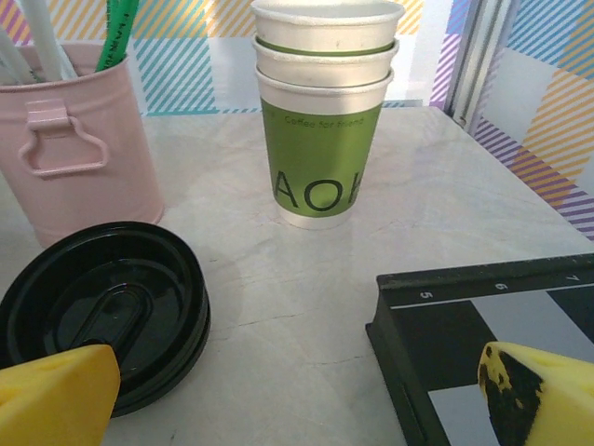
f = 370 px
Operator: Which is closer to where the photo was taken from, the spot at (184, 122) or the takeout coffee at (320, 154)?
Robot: Looks like the takeout coffee at (320, 154).
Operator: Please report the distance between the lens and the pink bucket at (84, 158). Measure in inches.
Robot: Close to 8.3 inches.
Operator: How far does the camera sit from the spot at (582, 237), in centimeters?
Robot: It's 27.8 centimeters away.
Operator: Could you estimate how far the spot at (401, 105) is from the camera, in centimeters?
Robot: Roughly 52.6 centimeters from the viewpoint.
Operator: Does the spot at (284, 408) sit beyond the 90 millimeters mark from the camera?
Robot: Yes.
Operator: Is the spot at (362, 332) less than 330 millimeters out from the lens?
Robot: Yes.
